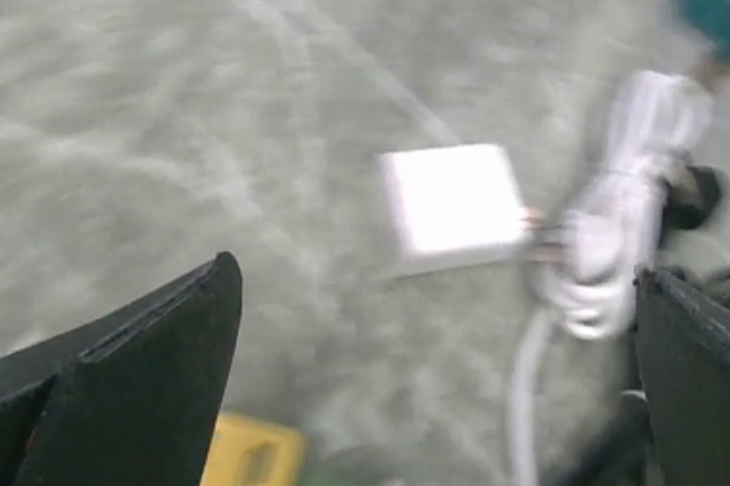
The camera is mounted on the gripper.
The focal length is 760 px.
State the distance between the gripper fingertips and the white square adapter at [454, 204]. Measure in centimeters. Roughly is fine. 19
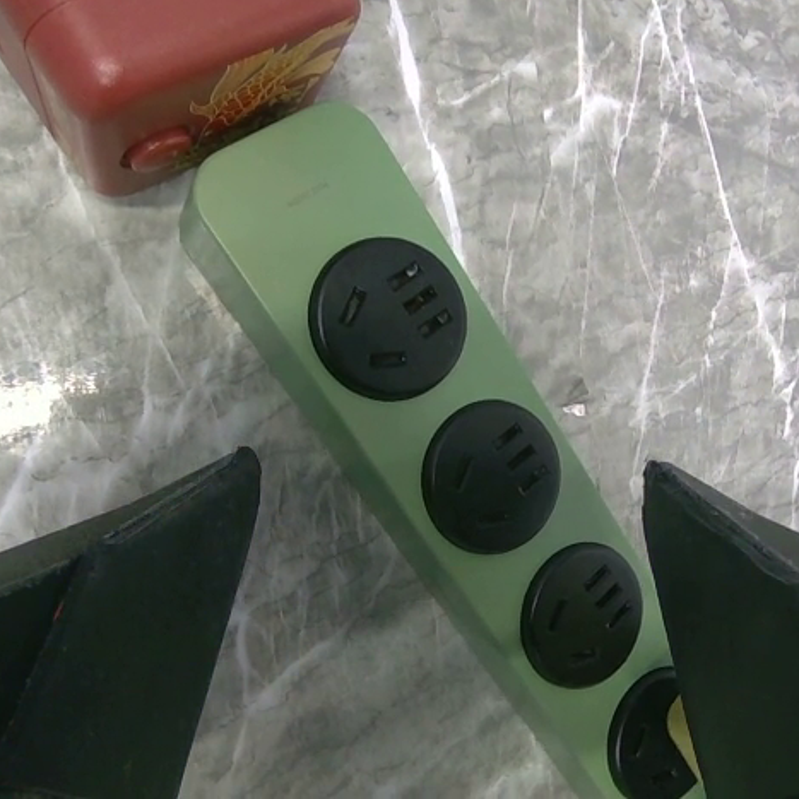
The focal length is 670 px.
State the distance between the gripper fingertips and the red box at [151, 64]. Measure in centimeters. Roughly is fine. 9
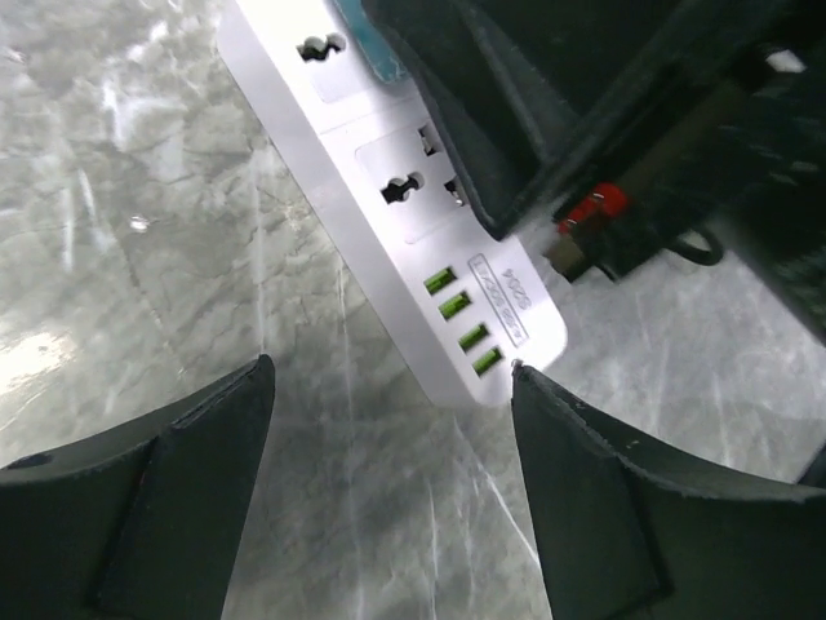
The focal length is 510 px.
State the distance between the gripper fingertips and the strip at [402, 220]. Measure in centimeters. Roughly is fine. 5
